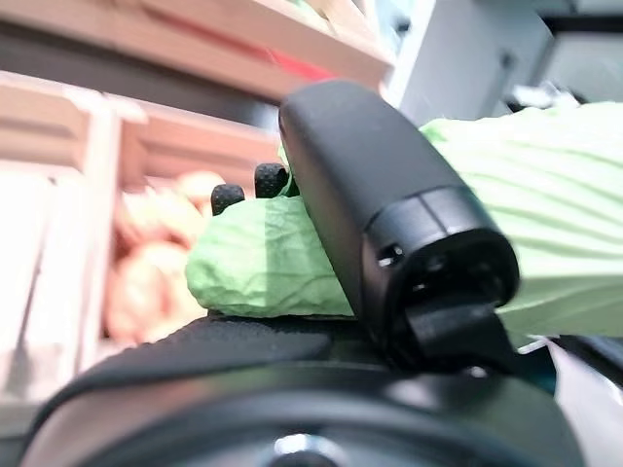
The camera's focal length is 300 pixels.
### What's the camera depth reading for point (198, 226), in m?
0.447

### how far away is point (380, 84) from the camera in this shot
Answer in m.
0.521

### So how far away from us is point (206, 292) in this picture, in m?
0.087

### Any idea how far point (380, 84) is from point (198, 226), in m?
0.391

